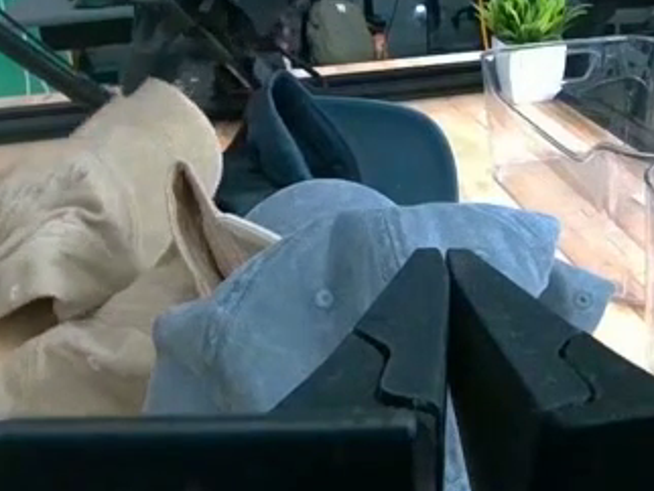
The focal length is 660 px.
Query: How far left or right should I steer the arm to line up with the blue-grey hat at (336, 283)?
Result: left 3.2 centimeters
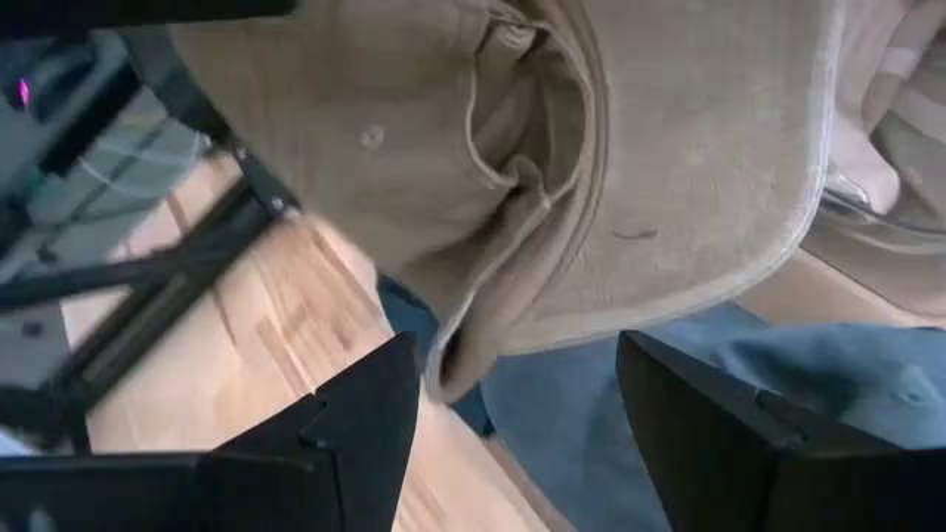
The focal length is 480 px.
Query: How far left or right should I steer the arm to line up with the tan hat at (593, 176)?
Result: right 2.9 centimeters
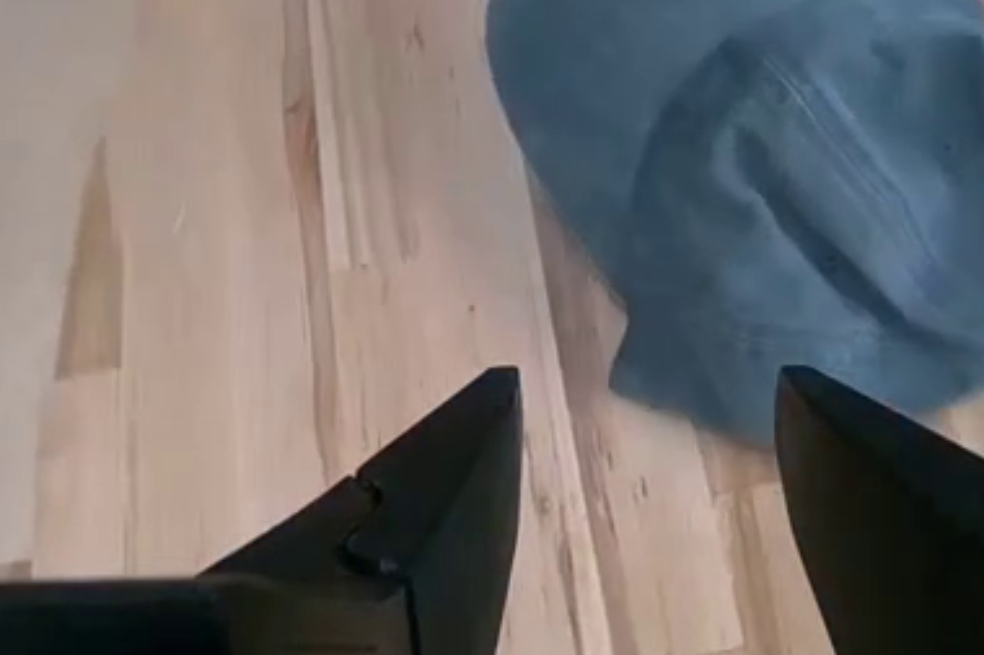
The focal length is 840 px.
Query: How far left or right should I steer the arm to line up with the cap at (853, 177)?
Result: right 7.7 centimeters
